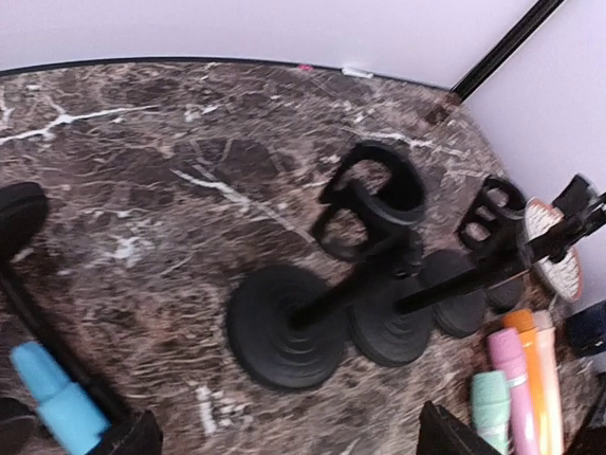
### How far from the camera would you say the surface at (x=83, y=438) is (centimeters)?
Around 15.2 centimeters.

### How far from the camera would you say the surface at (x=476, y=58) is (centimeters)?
Around 69.8 centimeters.

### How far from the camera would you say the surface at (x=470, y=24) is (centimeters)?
Around 58.5 centimeters.

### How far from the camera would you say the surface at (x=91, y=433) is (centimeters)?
Around 15.6 centimeters.

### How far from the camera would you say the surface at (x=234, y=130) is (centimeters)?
Around 38.6 centimeters.

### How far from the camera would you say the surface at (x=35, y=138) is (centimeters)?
Around 27.7 centimeters.

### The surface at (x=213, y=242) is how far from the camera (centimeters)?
Around 31.3 centimeters.

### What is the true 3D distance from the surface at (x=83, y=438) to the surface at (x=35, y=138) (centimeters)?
Around 27.7 centimeters.

